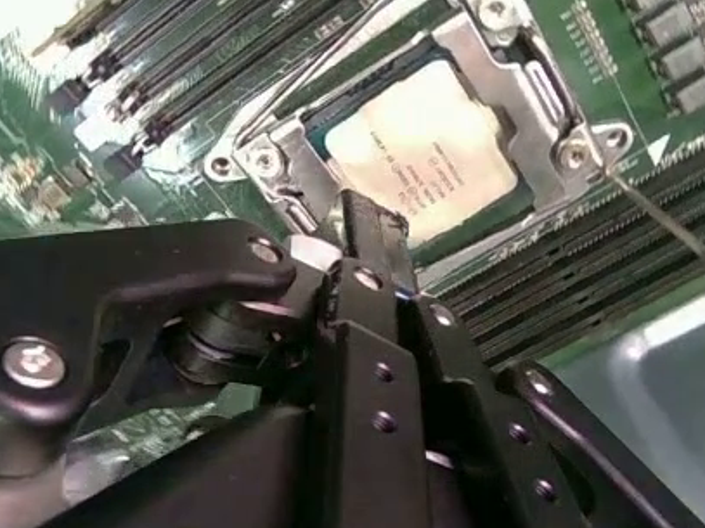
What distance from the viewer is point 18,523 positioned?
0.208 ft

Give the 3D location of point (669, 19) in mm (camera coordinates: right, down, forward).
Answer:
(79, -61, 175)

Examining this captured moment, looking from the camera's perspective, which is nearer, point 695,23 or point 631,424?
point 695,23

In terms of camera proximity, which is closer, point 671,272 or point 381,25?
point 381,25

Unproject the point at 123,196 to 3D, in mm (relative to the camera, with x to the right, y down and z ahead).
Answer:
(-67, -20, 197)

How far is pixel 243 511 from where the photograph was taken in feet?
0.228

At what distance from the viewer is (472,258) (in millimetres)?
210

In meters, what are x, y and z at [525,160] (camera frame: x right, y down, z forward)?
(0.047, -0.028, 0.190)

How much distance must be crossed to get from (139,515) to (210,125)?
0.141 metres

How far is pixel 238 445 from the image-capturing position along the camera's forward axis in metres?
0.077

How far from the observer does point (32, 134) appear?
0.186 metres

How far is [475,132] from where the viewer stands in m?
0.185

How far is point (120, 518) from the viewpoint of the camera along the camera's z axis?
2.42 inches

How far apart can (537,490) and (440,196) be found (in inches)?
4.58

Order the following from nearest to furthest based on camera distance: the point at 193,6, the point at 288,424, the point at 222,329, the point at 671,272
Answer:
the point at 288,424
the point at 222,329
the point at 193,6
the point at 671,272

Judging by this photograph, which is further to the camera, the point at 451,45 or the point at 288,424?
the point at 451,45

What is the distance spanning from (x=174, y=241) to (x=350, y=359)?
0.032 metres

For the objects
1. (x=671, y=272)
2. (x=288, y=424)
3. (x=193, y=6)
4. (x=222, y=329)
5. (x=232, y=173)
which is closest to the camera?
(x=288, y=424)

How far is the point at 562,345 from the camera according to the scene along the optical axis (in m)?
0.228

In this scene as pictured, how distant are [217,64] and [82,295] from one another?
11.3 centimetres

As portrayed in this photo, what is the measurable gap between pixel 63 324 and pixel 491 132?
0.137 meters

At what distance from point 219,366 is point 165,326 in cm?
1.1

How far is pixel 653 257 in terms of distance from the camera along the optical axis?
0.213 metres
